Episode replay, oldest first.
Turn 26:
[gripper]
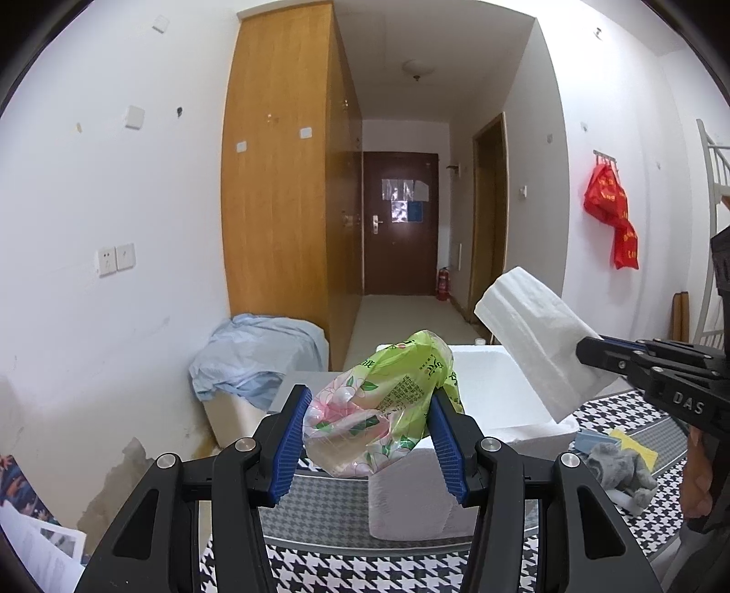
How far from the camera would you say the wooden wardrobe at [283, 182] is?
roughly 4.1 ft
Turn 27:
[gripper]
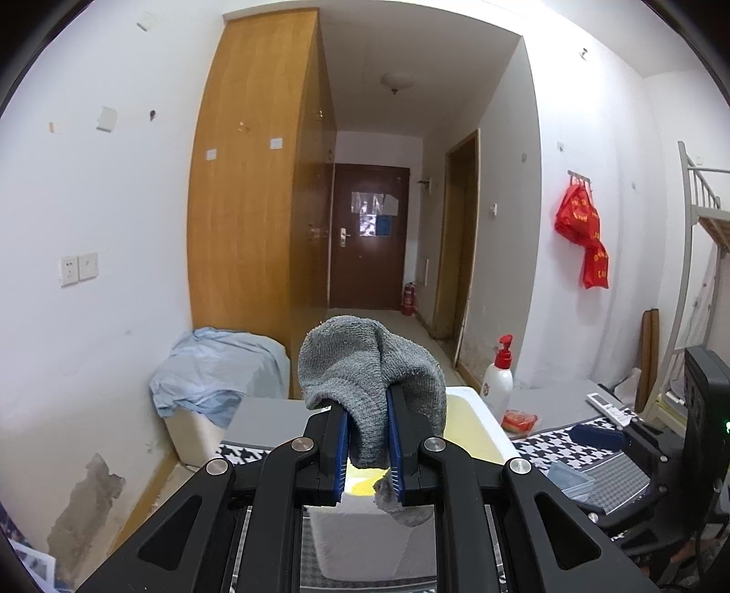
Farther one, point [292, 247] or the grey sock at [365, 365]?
point [292, 247]
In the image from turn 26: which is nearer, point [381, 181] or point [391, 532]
point [391, 532]
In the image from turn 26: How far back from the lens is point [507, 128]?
roughly 5.3 ft
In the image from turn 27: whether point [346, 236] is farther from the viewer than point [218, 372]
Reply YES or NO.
YES
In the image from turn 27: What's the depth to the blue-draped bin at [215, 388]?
roughly 3.2 ft
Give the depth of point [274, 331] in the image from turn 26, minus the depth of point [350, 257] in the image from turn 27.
-8.0 ft
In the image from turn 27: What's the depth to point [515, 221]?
roughly 4.7 ft
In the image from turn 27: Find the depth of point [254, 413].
roughly 1.6 ft
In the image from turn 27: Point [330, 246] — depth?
roughly 12.3 ft
